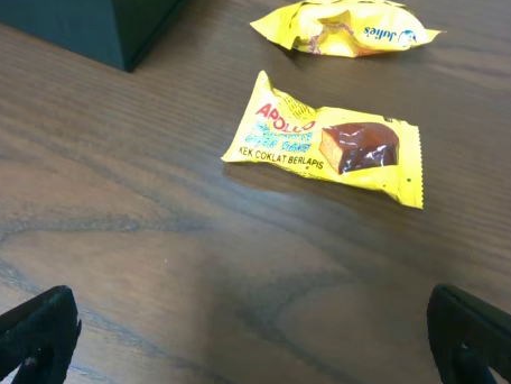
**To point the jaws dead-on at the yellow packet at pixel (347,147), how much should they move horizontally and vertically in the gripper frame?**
About 5.4 centimeters to the right and 0.6 centimeters up.

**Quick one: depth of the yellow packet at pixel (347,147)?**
That's 19.5 centimeters.

